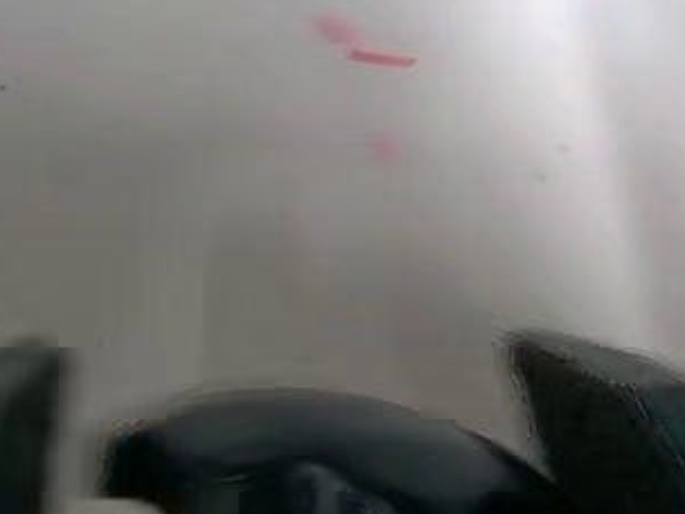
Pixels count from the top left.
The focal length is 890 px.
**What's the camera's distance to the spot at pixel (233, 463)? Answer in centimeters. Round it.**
It's about 8 cm away.

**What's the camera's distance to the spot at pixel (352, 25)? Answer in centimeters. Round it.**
It's about 20 cm away.

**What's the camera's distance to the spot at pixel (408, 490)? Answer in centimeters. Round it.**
It's about 8 cm away.

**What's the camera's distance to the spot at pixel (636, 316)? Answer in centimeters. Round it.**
It's about 18 cm away.

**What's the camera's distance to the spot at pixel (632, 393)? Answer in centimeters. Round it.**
It's about 8 cm away.

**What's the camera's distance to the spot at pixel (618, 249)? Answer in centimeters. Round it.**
It's about 19 cm away.

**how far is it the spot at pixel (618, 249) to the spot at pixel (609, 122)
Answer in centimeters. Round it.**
Around 3 cm, point to point.

